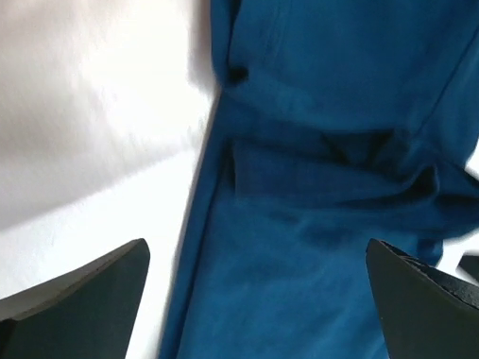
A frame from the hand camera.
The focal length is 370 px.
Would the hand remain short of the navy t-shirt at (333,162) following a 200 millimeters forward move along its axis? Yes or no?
no

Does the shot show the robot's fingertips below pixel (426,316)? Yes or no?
no

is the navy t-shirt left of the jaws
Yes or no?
no

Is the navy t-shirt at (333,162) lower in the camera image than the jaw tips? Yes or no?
no

